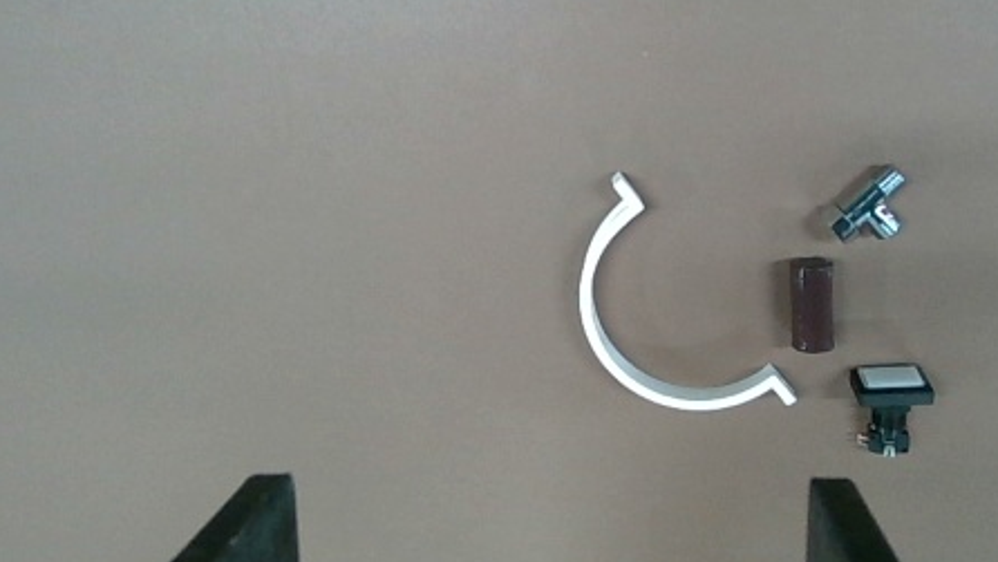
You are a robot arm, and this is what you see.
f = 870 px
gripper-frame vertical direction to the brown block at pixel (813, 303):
down
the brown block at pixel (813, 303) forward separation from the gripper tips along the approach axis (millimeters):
416
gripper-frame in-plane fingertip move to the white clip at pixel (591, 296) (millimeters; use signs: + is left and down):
(1, 45)
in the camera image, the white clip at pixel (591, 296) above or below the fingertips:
above
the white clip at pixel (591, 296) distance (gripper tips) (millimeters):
448
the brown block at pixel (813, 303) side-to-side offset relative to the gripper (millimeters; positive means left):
-148
